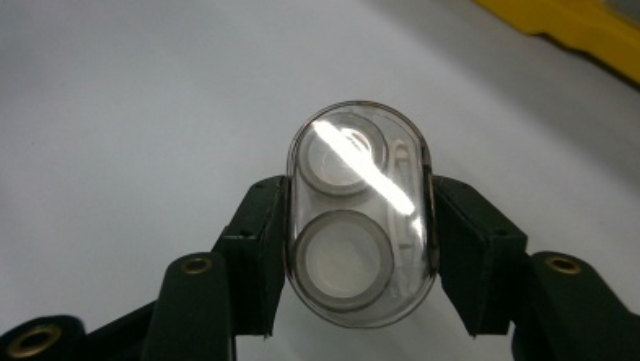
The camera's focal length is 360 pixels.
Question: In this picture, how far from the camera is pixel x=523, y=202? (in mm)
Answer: 154 millimetres

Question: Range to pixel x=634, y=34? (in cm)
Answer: 16.5 centimetres

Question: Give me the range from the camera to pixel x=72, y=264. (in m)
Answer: 0.148 metres

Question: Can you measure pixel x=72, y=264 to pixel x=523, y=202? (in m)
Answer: 0.194 metres

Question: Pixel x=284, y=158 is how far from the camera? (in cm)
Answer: 16.7 centimetres

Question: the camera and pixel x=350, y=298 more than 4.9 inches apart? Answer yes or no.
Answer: no

